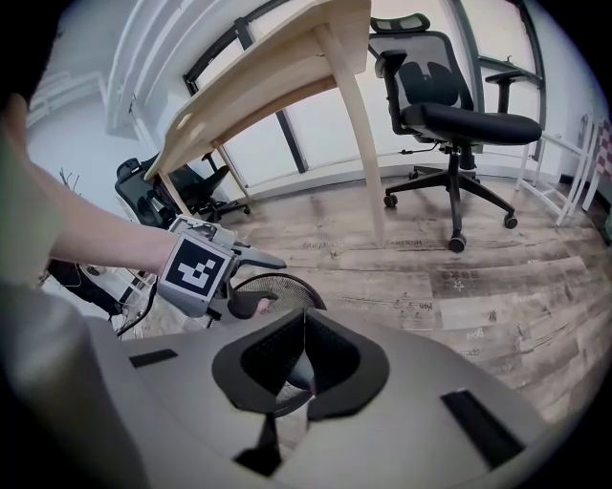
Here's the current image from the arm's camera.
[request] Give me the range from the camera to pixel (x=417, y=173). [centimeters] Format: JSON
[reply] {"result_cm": 74.1}
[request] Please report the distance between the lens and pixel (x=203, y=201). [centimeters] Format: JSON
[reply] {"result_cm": 111.5}
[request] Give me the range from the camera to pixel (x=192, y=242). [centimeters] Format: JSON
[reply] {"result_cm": 11.2}
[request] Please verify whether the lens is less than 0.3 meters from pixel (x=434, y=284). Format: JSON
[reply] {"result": false}
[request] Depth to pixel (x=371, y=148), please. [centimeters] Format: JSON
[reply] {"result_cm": 32.9}
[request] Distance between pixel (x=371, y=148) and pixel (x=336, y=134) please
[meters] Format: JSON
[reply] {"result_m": 1.044}
